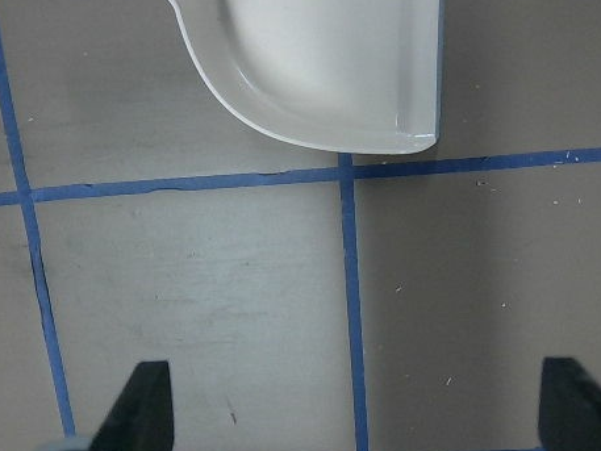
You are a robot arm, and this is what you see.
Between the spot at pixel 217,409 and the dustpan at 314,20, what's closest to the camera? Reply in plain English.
It's the dustpan at 314,20.
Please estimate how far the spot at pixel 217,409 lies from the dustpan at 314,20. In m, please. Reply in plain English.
Estimated: 0.306 metres.
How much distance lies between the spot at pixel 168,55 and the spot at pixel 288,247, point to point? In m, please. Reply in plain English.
Somewhere around 0.160 metres.
